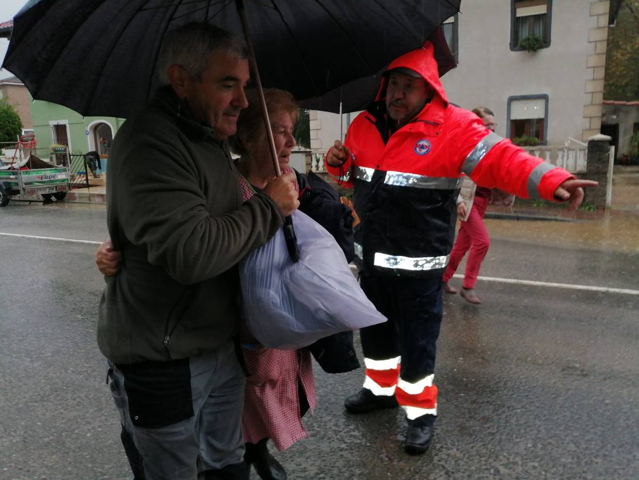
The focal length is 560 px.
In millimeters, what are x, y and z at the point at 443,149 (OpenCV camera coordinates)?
(581, -426, 2619)

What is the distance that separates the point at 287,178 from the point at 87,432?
2.20m

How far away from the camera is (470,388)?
3.55 metres

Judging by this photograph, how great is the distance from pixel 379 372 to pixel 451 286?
2.97 meters

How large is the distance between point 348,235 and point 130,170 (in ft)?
2.94

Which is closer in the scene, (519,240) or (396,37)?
(396,37)

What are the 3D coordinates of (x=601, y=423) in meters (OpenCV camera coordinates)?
(1.55, 1.01, 3.07)

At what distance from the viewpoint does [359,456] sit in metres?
2.83

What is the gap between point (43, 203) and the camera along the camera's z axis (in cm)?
1616

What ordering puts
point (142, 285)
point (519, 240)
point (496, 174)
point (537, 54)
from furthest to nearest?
1. point (537, 54)
2. point (519, 240)
3. point (496, 174)
4. point (142, 285)

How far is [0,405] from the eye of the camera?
3.48 metres

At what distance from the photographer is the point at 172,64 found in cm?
168

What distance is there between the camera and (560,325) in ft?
15.3

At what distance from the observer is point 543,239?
8.70 meters

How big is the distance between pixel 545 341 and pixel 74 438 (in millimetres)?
3348

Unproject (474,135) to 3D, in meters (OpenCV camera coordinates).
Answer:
(0.71, -0.48, 2.55)

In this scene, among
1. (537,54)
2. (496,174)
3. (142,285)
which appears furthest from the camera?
(537,54)

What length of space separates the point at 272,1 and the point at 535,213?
34.1 ft

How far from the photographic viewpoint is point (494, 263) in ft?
22.9

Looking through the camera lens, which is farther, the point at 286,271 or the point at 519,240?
the point at 519,240

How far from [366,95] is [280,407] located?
1.71 metres

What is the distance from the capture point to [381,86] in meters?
2.93

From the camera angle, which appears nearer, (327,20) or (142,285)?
(142,285)
